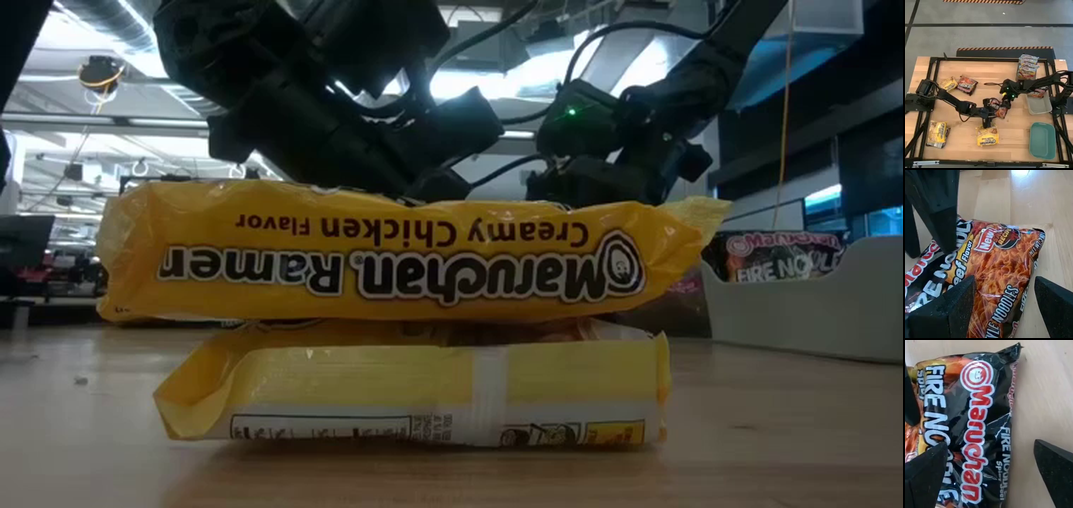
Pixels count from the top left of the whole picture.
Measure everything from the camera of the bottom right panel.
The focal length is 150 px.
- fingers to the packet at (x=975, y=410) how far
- I estimate 3.1 cm.
